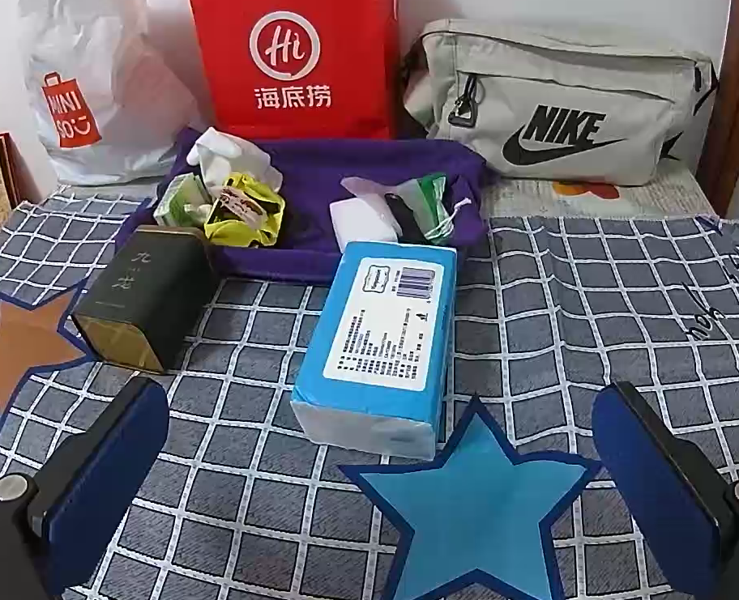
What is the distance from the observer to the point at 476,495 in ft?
0.978

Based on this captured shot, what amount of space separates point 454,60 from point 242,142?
257 millimetres

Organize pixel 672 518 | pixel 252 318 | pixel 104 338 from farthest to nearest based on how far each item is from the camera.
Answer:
pixel 252 318 → pixel 104 338 → pixel 672 518

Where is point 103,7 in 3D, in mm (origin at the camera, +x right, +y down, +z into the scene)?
(-304, -316, 430)

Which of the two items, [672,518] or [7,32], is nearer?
[672,518]

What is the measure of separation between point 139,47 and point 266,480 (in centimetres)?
50.6

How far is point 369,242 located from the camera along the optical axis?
399mm

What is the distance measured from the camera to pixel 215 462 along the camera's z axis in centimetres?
32.7

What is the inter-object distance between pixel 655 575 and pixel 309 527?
221 millimetres

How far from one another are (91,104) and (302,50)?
0.861 ft

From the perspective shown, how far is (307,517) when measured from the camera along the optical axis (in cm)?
29.8

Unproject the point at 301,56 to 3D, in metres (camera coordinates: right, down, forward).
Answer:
(-0.078, -0.273, 0.513)

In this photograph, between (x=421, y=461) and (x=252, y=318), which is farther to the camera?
(x=252, y=318)

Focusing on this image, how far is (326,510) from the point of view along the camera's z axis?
30.0cm

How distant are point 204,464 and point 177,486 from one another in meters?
0.026

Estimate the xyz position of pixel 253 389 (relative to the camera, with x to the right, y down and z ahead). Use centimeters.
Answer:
(-8.9, 7.1, 37.6)

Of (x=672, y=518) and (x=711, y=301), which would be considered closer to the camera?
(x=672, y=518)

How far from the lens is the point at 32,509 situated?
0.210 feet

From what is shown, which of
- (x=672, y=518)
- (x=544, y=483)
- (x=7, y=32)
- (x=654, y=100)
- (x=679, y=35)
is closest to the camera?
(x=672, y=518)

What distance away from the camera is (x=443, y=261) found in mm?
377

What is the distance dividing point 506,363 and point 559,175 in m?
0.279

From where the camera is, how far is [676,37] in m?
0.523

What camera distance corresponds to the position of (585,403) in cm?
32.9
